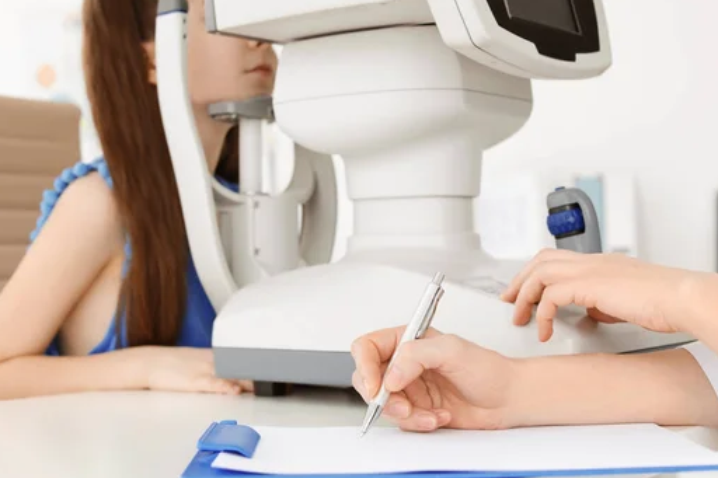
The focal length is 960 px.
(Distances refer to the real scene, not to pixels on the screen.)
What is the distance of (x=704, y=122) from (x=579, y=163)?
37 centimetres

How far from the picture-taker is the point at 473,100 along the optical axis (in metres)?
0.85

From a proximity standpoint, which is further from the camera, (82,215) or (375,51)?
(82,215)

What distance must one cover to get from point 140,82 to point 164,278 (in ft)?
0.78

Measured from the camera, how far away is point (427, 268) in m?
0.82

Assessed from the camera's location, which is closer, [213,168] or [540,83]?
[213,168]

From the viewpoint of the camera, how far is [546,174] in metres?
2.82

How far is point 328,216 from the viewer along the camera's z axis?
1.23 metres

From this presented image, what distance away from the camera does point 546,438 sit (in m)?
0.60

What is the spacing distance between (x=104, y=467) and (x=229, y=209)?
53cm

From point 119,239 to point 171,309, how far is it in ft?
0.36

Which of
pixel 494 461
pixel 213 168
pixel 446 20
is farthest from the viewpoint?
pixel 213 168

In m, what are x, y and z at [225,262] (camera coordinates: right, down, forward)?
(-0.14, 0.02, 1.00)

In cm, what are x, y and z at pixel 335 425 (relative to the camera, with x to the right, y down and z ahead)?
(-2, 14, 72)

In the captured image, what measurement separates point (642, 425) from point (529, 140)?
2397 mm

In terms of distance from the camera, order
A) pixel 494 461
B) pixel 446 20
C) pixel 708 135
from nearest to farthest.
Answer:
pixel 494 461
pixel 446 20
pixel 708 135

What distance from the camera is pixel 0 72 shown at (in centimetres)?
351

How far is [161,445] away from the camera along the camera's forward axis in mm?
623

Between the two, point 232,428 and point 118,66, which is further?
point 118,66

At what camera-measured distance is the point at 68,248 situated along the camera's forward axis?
1.09 m

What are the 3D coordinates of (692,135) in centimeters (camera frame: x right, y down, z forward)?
(96, -30, 280)

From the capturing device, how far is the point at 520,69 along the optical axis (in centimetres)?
85

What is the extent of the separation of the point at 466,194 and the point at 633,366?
0.87 feet
